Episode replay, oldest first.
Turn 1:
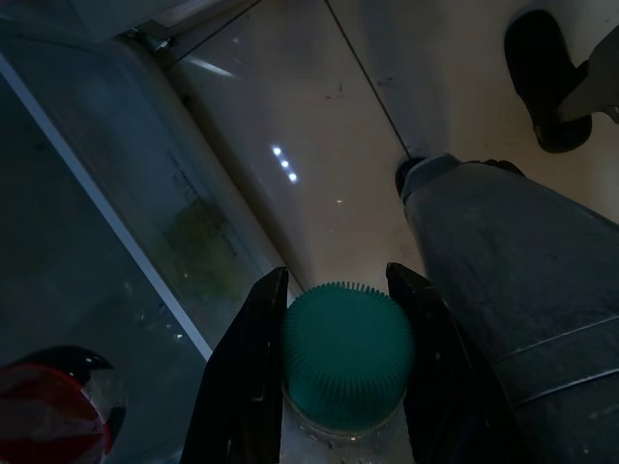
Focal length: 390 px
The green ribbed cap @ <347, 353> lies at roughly 7.6 cm from the camera.
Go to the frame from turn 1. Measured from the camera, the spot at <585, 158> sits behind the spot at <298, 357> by 52.2 cm.
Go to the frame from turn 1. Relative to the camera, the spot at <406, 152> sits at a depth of 62.4 cm.
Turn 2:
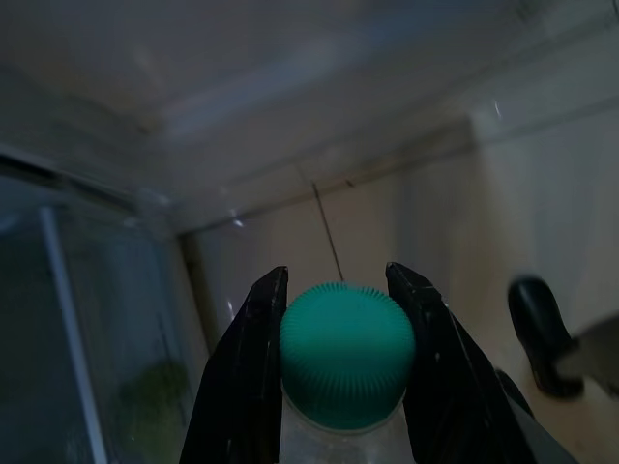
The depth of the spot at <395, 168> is 67.3 cm.
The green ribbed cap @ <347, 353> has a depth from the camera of 7.1 cm.
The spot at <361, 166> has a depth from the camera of 67.9 cm.
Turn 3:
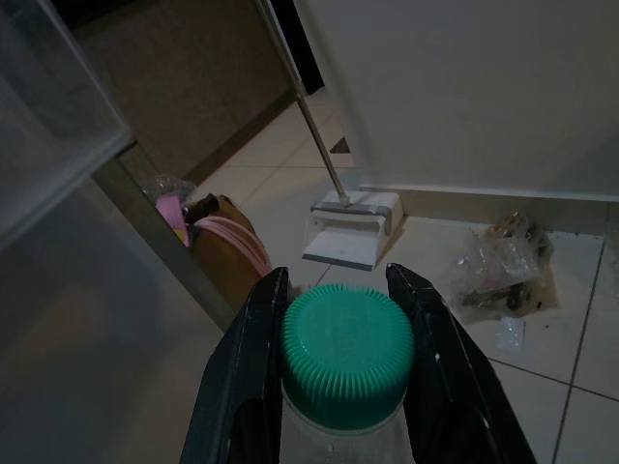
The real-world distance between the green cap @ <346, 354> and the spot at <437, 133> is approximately 82.9 cm.
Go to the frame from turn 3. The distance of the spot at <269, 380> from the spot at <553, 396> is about 70.1 cm.
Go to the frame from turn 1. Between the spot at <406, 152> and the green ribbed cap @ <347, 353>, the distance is 58.9 cm.
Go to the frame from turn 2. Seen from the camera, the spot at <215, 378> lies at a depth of 7.6 cm.
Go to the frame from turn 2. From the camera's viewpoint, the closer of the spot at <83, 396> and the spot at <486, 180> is the spot at <83, 396>.
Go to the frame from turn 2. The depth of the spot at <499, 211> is 65.2 cm.
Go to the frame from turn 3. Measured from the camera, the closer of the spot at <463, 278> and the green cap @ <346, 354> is the green cap @ <346, 354>.
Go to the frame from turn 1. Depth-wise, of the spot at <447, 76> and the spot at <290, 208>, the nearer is the spot at <447, 76>.
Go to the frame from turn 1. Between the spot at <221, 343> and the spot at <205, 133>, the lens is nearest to the spot at <221, 343>.
